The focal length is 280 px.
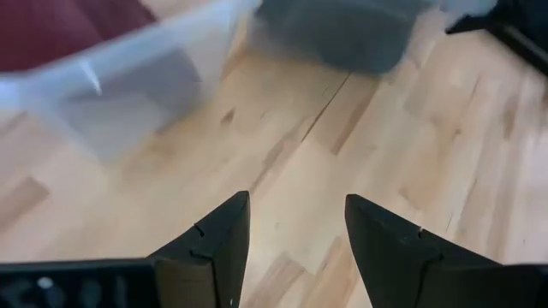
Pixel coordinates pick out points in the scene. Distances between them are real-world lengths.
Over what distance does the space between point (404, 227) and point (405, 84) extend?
464 millimetres

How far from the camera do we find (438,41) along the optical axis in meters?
0.538

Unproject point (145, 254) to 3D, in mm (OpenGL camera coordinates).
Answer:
(-131, -99, -277)

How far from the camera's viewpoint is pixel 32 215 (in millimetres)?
258

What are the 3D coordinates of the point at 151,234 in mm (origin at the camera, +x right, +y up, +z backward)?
(-130, -82, -287)

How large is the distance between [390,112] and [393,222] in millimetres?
397

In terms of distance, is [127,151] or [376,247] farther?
[127,151]

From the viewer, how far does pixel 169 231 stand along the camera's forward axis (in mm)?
295

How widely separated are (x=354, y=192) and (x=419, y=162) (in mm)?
126

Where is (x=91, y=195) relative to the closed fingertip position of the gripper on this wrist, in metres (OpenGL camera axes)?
(-0.201, -0.021, -0.174)

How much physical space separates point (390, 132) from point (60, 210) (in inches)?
16.76

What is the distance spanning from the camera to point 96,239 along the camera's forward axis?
26.8cm

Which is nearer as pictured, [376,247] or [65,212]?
[376,247]

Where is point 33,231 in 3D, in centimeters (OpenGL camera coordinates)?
(-22.4, -7.0, -25.3)

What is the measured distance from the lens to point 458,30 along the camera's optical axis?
32.6 cm

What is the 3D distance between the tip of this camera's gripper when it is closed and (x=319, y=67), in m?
0.372

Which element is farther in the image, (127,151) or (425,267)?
(127,151)

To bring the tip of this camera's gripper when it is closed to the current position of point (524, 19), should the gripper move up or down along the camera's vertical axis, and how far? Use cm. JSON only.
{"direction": "up", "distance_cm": 17.7}

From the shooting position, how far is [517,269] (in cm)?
4.1

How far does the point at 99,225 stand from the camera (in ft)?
0.899

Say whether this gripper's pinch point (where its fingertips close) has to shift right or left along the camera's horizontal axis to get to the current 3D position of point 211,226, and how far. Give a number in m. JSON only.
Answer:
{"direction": "left", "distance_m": 0.028}

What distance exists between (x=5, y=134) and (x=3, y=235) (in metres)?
0.104

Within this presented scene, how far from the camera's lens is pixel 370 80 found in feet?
1.491

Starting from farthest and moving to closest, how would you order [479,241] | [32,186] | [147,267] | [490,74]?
[490,74] → [479,241] → [32,186] → [147,267]

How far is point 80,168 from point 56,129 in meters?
0.055

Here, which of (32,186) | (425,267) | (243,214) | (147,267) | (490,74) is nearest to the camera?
(147,267)

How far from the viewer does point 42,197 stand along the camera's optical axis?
0.876 ft
